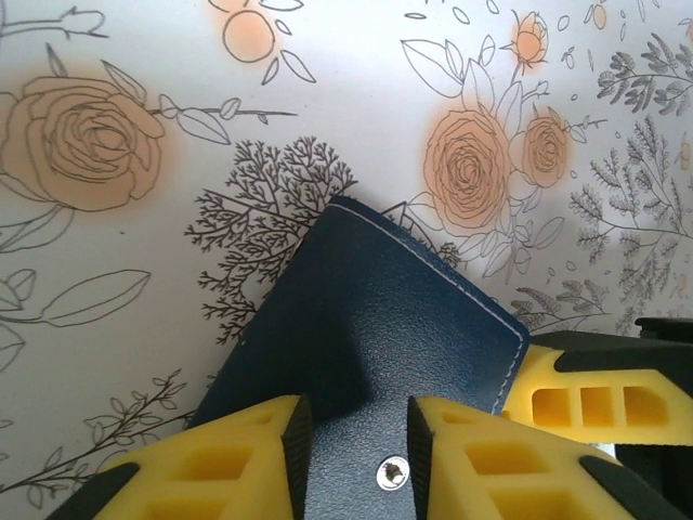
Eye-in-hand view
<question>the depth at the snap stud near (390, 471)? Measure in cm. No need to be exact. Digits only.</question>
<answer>10</answer>
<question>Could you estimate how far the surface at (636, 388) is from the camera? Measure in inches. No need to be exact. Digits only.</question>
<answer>5</answer>
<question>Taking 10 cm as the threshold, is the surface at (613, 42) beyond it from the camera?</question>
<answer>Yes.</answer>
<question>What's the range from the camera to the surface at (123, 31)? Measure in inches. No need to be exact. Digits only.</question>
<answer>3</answer>
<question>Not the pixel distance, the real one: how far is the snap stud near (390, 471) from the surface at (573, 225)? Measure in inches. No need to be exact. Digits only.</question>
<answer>5</answer>
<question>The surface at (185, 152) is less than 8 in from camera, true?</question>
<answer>Yes.</answer>
